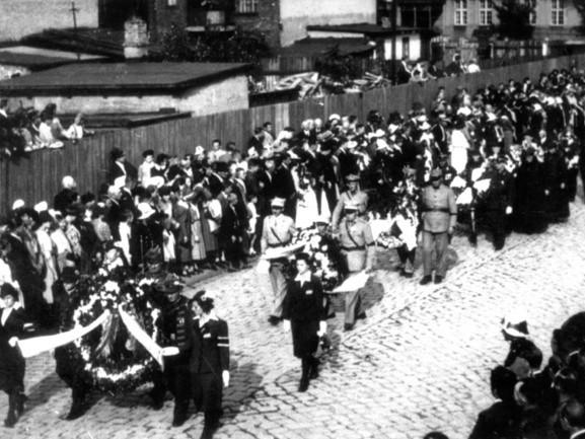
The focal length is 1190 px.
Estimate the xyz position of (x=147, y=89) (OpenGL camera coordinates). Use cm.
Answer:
(-337, 302, -2773)

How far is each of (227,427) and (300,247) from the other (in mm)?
3984

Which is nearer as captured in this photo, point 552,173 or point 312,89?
point 552,173

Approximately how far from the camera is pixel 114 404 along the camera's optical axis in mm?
14011

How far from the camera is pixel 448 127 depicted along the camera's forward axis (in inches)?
1091

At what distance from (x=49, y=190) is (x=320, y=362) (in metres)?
7.10

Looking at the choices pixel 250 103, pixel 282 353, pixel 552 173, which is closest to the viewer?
pixel 282 353

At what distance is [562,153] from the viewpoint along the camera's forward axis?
936 inches

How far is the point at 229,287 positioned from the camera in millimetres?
19401

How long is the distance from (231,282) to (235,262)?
2.80 feet

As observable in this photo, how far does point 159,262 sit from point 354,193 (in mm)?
4394

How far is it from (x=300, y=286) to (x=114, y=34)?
29.6m

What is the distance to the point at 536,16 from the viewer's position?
238ft

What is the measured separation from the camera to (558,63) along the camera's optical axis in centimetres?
4947

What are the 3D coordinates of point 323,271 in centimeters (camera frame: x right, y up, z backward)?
(43, -71, -1628)

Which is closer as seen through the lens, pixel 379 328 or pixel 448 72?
pixel 379 328

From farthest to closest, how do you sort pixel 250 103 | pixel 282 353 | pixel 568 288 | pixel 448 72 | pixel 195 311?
pixel 448 72
pixel 250 103
pixel 568 288
pixel 282 353
pixel 195 311

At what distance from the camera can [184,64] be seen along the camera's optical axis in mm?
32309

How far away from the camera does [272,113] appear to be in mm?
28380

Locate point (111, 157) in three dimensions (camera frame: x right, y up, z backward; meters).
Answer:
(-3.29, 1.12, -21.62)

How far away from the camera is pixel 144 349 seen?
524 inches

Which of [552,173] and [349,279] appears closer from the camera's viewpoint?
[349,279]

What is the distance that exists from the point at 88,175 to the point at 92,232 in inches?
162
